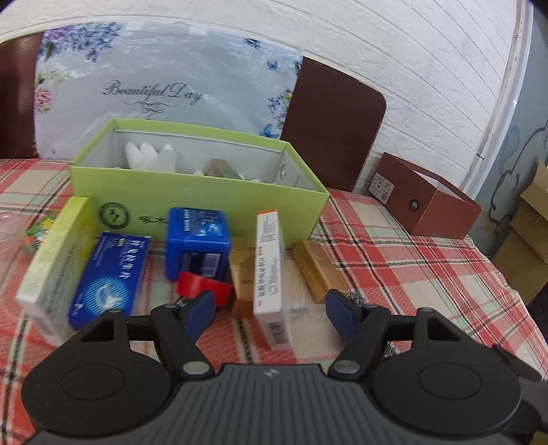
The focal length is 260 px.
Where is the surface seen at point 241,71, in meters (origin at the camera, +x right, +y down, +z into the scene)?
(-0.047, -0.266, 0.361)

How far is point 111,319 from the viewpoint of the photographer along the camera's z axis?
80mm

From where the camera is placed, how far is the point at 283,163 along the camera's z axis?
15.72 inches

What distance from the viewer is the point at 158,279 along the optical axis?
0.226 metres

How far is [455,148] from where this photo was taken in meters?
0.597

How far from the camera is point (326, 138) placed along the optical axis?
0.476m

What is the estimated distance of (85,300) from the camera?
0.163m

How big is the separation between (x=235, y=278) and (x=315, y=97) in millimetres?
369

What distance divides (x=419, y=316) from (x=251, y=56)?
1.402 feet

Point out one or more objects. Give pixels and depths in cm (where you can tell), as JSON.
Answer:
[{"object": "pale yellow-green carton", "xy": [55, 260], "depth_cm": 13.2}, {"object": "red tape roll", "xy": [201, 287]}, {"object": "flat blue carton", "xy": [110, 277], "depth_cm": 18.9}, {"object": "white medicine carton", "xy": [271, 274], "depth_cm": 17.3}, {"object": "blue cube-shaped box", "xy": [197, 240], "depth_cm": 21.1}, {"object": "green box", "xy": [219, 202], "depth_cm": 25.0}]

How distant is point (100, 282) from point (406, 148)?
0.673 m

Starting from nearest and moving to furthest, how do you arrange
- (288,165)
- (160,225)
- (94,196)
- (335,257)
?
(94,196) < (160,225) < (335,257) < (288,165)

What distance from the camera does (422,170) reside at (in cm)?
61.0

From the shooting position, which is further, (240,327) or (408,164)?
(408,164)

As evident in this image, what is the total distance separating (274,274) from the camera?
173 mm

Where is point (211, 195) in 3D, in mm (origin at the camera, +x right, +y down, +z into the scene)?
(-57, -35, 242)

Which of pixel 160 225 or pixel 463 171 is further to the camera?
pixel 463 171

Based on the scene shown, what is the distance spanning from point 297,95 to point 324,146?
12.0cm
